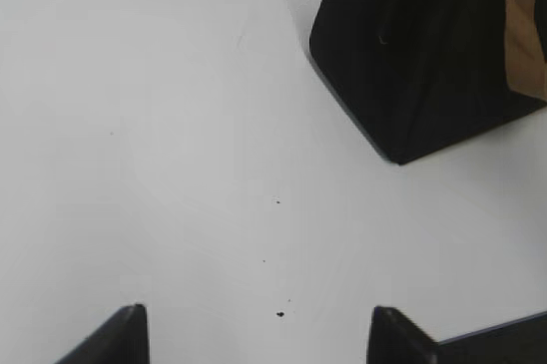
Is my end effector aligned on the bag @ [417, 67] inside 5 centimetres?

no

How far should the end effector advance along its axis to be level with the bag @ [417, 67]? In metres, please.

0.254

